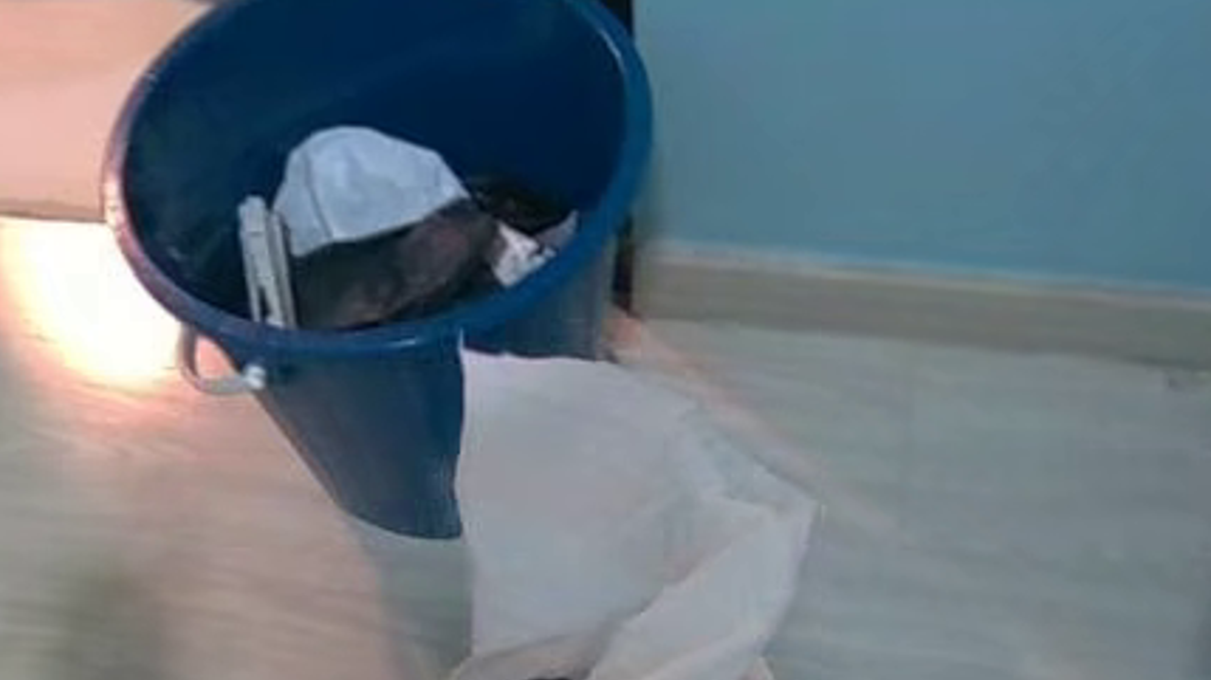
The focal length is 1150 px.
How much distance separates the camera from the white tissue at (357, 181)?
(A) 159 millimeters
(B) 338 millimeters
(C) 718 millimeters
(C) 718 millimeters
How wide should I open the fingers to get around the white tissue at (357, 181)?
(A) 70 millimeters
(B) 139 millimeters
(A) 70 millimeters
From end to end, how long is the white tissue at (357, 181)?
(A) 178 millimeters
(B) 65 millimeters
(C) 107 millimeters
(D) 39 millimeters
(C) 107 millimeters
